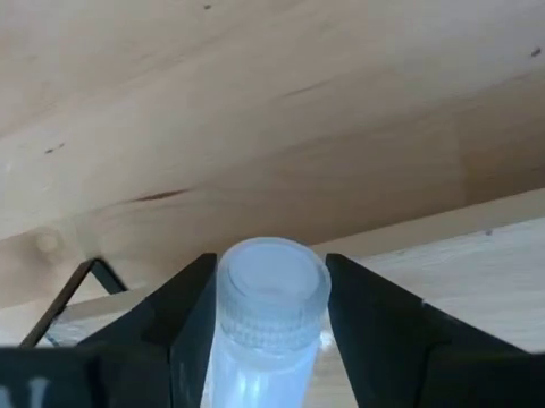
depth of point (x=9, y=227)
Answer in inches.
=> About 7.4 inches.
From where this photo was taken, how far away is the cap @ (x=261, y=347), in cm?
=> It's about 10.0 centimetres away.
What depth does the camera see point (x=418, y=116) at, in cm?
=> Roughly 13.6 centimetres.
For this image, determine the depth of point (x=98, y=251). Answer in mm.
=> Roughly 190 millimetres from the viewpoint.
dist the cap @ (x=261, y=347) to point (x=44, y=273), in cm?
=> Approximately 16.8 centimetres.
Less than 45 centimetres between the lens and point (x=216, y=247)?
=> Yes.
